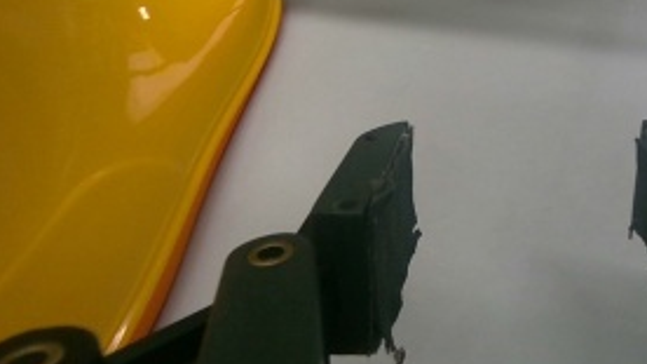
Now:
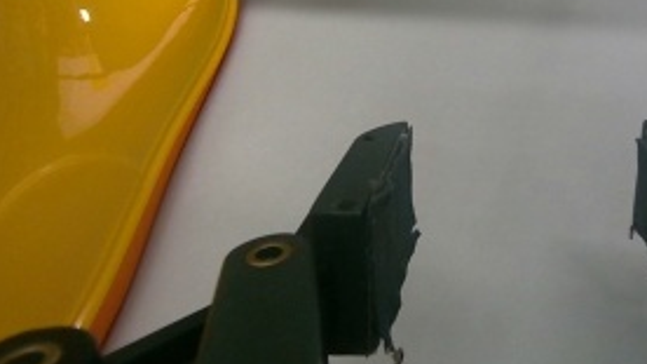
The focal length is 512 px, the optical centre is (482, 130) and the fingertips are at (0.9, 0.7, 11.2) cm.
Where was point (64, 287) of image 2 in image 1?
[111, 286]
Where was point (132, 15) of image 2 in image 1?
[182, 16]
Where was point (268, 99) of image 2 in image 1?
[308, 107]
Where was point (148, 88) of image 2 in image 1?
[194, 90]
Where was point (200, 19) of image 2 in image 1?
[245, 23]
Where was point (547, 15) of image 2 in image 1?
[585, 37]
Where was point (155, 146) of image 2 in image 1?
[200, 150]
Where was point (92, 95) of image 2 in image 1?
[146, 96]
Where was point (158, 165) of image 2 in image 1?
[202, 169]
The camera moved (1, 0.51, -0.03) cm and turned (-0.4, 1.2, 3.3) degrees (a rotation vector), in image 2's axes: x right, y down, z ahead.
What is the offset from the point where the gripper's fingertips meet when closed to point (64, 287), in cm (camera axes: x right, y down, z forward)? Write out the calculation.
Same point in image 1: (111, 286)
Lens distortion: small
Without the rotation = (111, 286) rotated by (0.4, -1.2, -3.3) degrees = (105, 306)
Disparity in x = 105 - 64 = 41 px
Pixels from centre = 105 - 482 = -377 px
Depth = (focal length * move right - pixels from centre * move ahead) / disparity = (512 * 1 - (-377) * (-0.03)) / 41 = (512 - 11.31) / 41 = 500.69 / 41 = 12.2 cm
Right of the camera ~ -10.1 cm
Down from the camera ~ 3.8 cm
Offset = (right, down, depth) - fingertips = (-10.1, 3.8, 12.2) - (0.9, 0.7, 11.2) = (-11.0, 3.1, 1.0) cm
Between the fingers? no
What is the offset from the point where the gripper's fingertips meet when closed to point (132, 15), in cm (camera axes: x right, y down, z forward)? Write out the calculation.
Same point in image 1: (182, 16)
Lens distortion: small
Without the rotation = (182, 16) rotated by (0.4, -1.2, -3.3) degrees = (161, 29)
Disparity in x = 161 - 132 = 29 px
Pixels from centre = 161 - 482 = -321 px
Depth = (focal length * move right - pixels from centre * move ahead) / disparity = (512 * 1 - (-321) * (-0.03)) / 29 = (512 - 9.63) / 29 = 502.37 / 29 = 17.3 cm
Right of the camera ~ -12.0 cm
Down from the camera ~ -4.0 cm
Offset = (right, down, depth) - fingertips = (-12.0, -4.0, 17.3) - (0.9, 0.7, 11.2) = (-12.9, -4.7, 6.1) cm
Between the fingers? no
